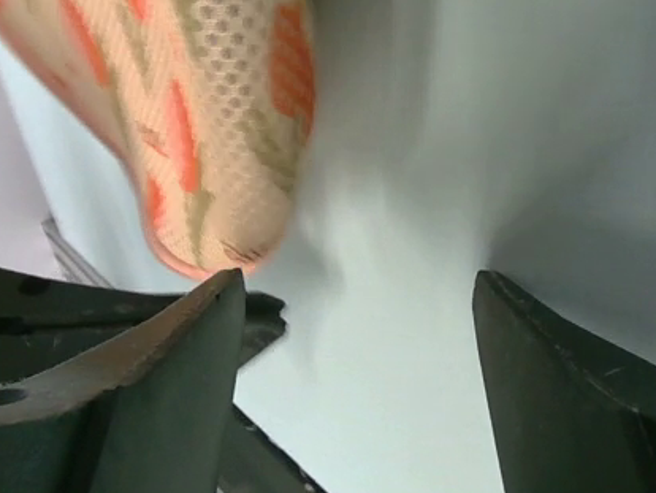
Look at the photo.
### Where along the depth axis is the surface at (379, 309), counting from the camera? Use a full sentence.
Looking through the camera, the surface at (379, 309) is about 208 mm away.

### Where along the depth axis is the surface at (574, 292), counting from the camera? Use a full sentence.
Looking through the camera, the surface at (574, 292) is about 138 mm away.

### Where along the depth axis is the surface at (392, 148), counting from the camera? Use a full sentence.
Looking through the camera, the surface at (392, 148) is about 170 mm away.

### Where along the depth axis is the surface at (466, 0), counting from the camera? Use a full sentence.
Looking through the camera, the surface at (466, 0) is about 129 mm away.

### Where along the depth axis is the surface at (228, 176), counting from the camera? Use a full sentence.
Looking through the camera, the surface at (228, 176) is about 146 mm away.

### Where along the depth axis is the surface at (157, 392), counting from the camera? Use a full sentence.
Looking through the camera, the surface at (157, 392) is about 94 mm away.

